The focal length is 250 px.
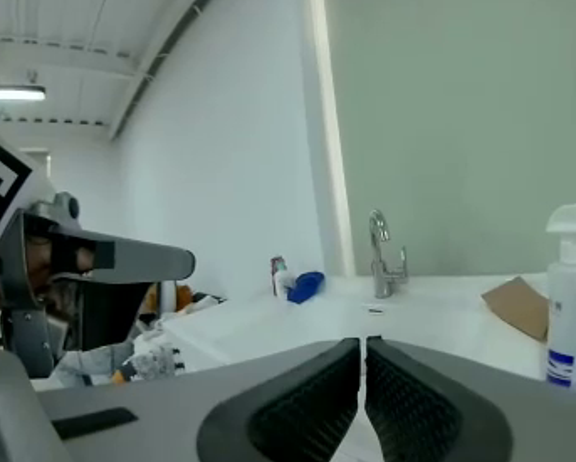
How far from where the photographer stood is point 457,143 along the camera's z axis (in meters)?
0.68

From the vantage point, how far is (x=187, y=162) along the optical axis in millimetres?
1770

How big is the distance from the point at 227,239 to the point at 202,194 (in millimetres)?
389

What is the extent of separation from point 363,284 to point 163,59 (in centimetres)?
279.9

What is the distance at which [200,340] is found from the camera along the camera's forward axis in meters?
0.65

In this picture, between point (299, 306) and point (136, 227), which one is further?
point (136, 227)

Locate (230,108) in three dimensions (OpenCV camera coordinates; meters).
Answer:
(-0.334, -0.651, 1.319)

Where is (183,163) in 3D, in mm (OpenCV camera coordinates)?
(-760, -465, 1812)

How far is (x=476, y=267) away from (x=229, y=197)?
1.21 meters

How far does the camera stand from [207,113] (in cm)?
152.1

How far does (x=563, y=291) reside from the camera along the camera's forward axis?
0.15 m

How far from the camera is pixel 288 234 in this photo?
107.0 cm

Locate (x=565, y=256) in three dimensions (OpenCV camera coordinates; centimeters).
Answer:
(27.3, 3.2, 15.5)

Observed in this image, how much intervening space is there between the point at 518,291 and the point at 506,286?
0.105 ft

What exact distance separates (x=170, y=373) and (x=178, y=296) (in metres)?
0.60

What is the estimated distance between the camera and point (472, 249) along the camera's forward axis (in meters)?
0.69

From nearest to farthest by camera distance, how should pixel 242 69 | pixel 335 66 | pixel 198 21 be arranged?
pixel 335 66, pixel 242 69, pixel 198 21

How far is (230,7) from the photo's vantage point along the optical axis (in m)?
1.33

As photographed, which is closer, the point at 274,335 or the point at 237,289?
the point at 274,335

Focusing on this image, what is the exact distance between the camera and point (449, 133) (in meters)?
0.70

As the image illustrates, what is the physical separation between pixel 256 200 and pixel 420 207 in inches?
29.02

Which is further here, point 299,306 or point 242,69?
point 242,69

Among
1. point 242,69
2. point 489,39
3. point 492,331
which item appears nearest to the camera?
point 492,331
